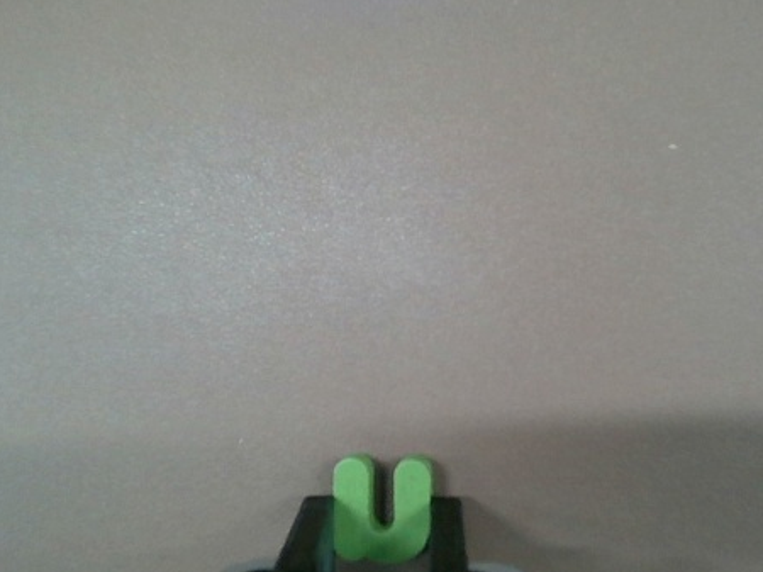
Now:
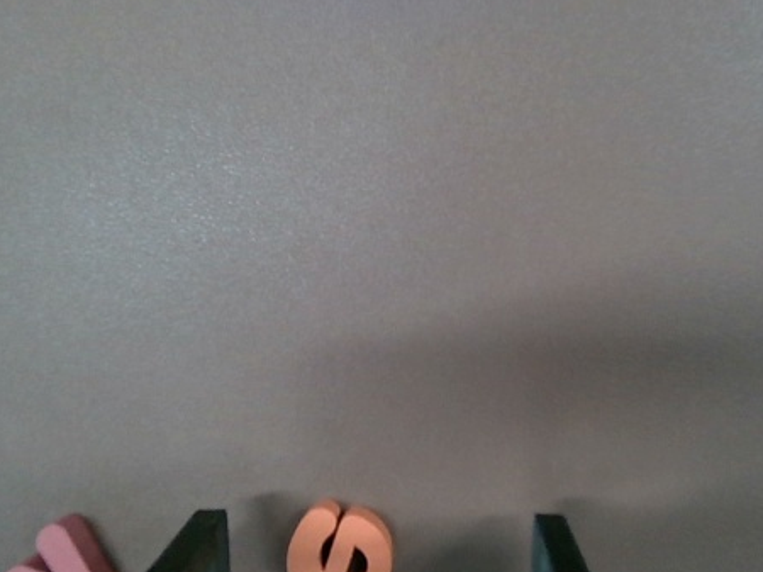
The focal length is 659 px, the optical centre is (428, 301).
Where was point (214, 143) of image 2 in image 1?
[268, 346]
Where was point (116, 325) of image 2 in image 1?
[139, 500]
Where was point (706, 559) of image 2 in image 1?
out of view
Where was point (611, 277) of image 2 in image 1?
[634, 564]
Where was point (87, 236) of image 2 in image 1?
[131, 409]
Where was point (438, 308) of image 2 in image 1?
hidden
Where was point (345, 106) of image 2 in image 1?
[400, 337]
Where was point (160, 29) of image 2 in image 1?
[240, 228]
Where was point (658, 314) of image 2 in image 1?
out of view
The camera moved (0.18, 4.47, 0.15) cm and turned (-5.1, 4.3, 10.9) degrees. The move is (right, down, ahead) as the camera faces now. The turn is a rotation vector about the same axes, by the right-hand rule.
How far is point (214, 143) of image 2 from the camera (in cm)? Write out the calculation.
Same point in image 1: (268, 346)
Lens distortion: small
Without the rotation = (268, 346) rotated by (5.1, -4.3, -10.9) degrees = (222, 323)
Parallax in y = 323 - 143 = 180 px
Pixels from centre = 323 - 301 = 22 px
Depth = (focal length * move down - pixels from centre * move ahead) / parallax = (659 * 4.47 - 22 * 0.15) / 180 = (2945.73 - 3.3) / 180 = 2942.43 / 180 = 16.3 cm
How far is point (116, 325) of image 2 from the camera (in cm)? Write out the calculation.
Same point in image 1: (139, 500)
Lens distortion: small
Without the rotation = (139, 500) rotated by (5.1, -4.3, -10.9) degrees = (125, 499)
Parallax in y = 499 - 325 = 174 px
Pixels from centre = 499 - 301 = 198 px
Depth = (focal length * move down - pixels from centre * move ahead) / parallax = (659 * 4.47 - 198 * 0.15) / 174 = (2945.73 - 29.7) / 174 = 2916.03 / 174 = 16.8 cm
